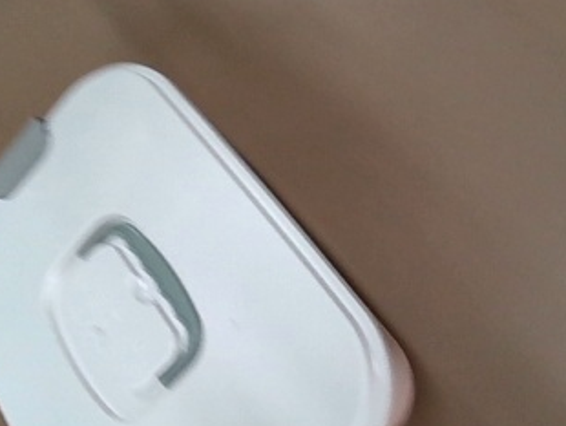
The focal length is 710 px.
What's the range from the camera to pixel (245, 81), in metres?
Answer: 0.631 m
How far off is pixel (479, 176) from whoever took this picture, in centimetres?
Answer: 51.5 cm
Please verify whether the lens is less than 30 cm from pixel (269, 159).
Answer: no
